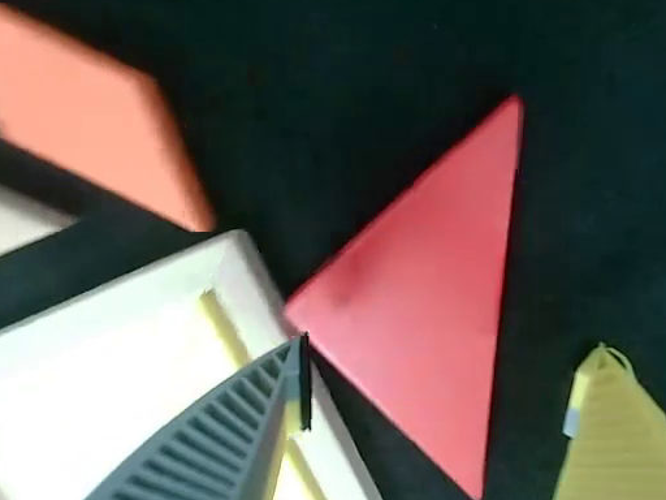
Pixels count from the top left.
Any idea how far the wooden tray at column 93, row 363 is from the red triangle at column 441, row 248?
Approx. 10 cm

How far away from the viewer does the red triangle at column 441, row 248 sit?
Approx. 13 cm

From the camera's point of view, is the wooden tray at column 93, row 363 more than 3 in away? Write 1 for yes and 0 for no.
1

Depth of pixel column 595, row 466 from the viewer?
Approx. 9 cm

